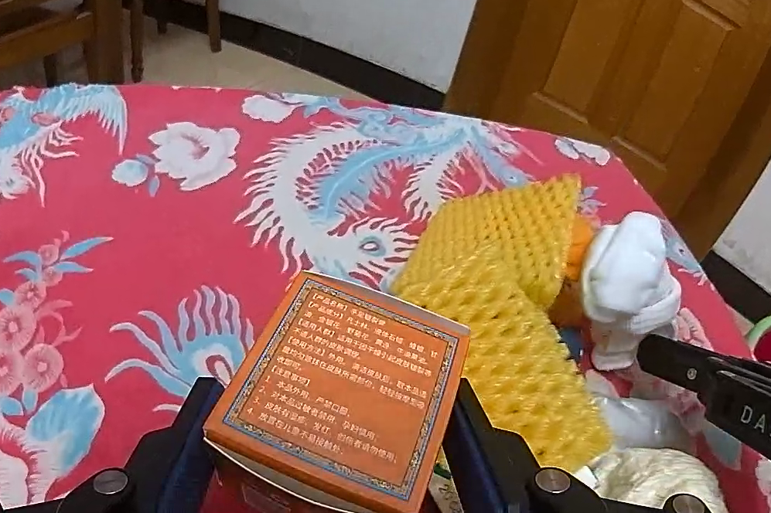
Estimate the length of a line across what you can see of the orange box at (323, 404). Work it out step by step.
Real size ≈ 4.3 cm
Opposite edges: (237, 370), (437, 449)
Apparent size = sqrt((437 - 237)^2 + (449 - 370)^2) = 215 px
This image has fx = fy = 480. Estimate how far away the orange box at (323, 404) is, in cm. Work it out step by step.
Distance from the camera = focal length * real size / apparent size = 480 * 4.3 / 215 = 9.6 cm
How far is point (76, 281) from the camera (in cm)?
20.0
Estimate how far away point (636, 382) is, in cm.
21.3
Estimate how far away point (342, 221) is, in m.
0.261
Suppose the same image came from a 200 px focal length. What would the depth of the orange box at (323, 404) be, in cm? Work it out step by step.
Distance from the camera = focal length * real size / apparent size = 200 * 4.3 / 215 = 4.0 cm
